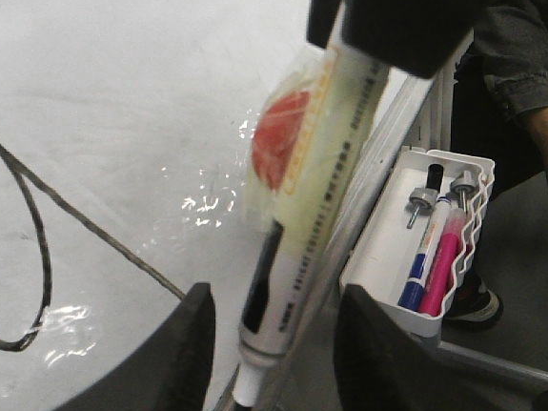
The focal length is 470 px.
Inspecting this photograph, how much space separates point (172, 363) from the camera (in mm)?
79

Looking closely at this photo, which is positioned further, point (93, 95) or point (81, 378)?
point (93, 95)

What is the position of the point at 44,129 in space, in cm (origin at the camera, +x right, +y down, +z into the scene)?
(-9.0, -3.0, 18.6)

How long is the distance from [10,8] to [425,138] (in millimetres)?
526

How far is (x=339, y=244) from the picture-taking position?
243mm

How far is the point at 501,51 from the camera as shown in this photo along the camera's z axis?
2.352 feet

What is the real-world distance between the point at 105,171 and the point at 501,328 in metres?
1.143

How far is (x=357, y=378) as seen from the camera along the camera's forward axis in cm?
9.8

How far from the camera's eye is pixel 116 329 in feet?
0.576

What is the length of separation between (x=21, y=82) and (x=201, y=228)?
93mm

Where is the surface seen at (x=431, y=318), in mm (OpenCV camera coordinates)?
(122, 87, 370)

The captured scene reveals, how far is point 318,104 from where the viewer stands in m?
0.101

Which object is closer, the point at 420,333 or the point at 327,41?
the point at 327,41

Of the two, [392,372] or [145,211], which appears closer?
[392,372]

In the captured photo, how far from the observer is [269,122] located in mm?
116

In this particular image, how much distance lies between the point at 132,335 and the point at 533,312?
1.195 meters

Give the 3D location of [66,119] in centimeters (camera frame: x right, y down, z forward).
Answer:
(-8.5, -3.5, 19.2)

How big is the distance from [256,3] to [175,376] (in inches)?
9.92

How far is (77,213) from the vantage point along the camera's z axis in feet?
0.596

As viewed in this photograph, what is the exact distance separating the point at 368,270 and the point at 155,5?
0.960 ft

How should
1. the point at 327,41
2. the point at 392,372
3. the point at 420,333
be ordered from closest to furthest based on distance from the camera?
the point at 392,372 < the point at 327,41 < the point at 420,333

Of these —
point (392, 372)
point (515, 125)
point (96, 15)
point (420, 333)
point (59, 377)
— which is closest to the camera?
point (392, 372)

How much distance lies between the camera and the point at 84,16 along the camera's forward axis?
0.212 metres
